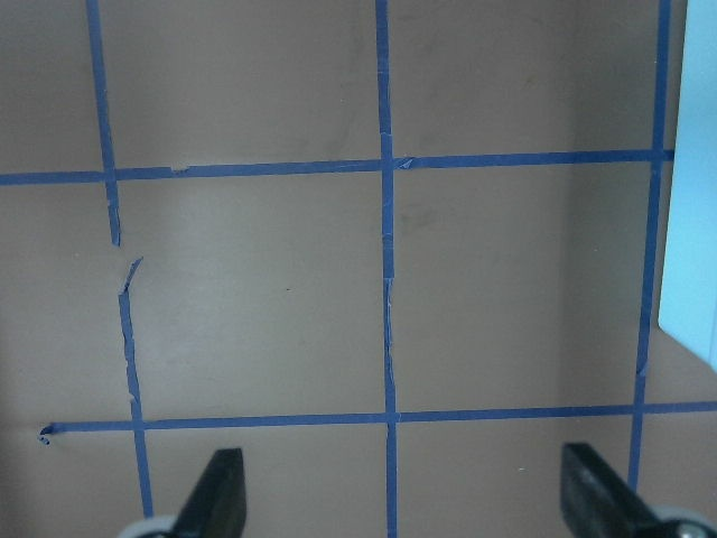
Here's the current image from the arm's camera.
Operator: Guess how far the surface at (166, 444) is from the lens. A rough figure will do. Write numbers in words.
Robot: Fifty-one centimetres
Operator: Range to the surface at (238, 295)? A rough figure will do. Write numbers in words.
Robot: Forty-eight centimetres
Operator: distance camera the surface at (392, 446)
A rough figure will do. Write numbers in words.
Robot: Fifty-two centimetres
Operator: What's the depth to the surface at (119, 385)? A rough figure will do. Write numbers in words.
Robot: Fifty centimetres
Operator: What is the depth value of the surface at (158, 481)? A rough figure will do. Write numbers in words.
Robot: Fifty-two centimetres
